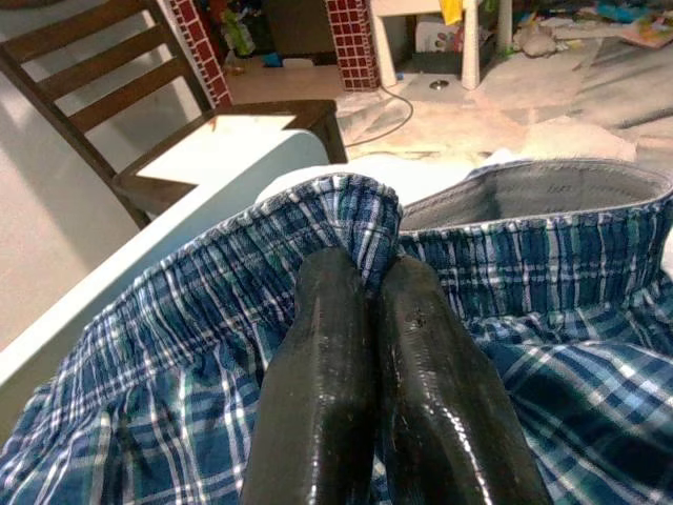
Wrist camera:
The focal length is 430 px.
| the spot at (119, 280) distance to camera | 28.0 centimeters |
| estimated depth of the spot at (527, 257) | 12.4 centimeters |
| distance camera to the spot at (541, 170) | 15.7 centimeters |
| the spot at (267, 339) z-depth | 12.1 centimeters |
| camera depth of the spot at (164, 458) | 12.5 centimeters |
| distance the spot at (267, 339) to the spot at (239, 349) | 1.0 centimeters |
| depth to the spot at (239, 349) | 12.4 centimeters |
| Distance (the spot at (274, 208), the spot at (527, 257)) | 7.3 centimeters |
